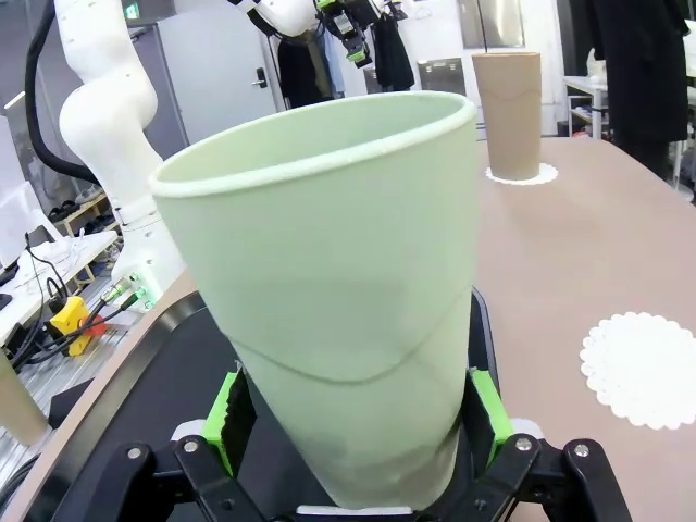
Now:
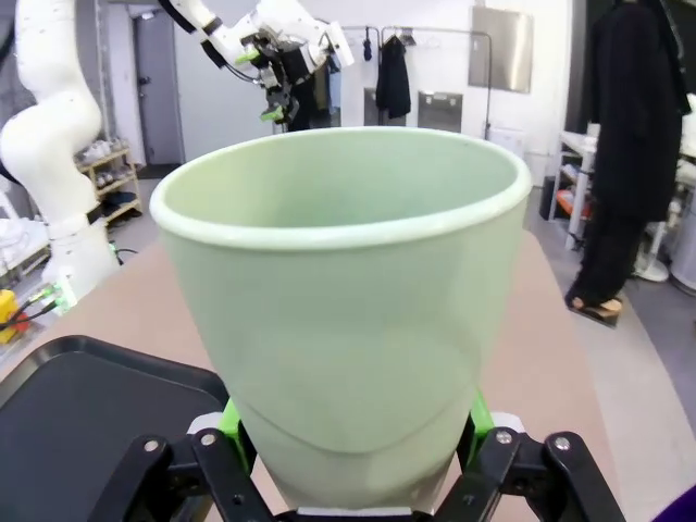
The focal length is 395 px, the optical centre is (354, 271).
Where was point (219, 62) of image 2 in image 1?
[266, 29]
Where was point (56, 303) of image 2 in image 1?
[136, 296]
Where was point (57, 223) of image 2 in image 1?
[130, 204]
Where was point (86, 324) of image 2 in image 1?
hidden
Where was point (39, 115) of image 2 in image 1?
[100, 89]
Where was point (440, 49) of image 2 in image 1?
[432, 17]
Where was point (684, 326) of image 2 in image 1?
out of view
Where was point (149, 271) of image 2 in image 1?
hidden
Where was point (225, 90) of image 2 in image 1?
[225, 97]
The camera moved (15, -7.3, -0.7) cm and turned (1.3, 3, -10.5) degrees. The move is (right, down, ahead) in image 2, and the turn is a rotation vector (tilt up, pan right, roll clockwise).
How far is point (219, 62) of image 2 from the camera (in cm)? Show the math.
In image 1: (266, 29)
Lens distortion: too large to triangulate
Depth by eye ≈ 68.0 cm
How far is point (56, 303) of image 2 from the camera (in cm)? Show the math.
In image 1: (136, 296)
Lens distortion: too large to triangulate
Depth by eye ≈ 57.5 cm
